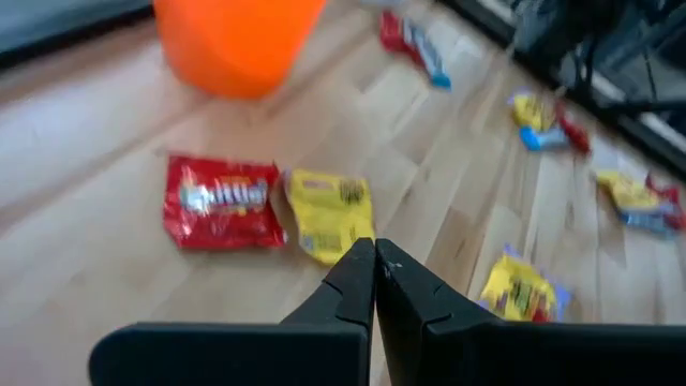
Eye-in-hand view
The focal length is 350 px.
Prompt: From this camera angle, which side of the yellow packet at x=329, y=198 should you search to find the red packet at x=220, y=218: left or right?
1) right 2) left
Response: 2) left

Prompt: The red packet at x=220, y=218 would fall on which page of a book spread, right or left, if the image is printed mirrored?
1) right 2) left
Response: 1) right

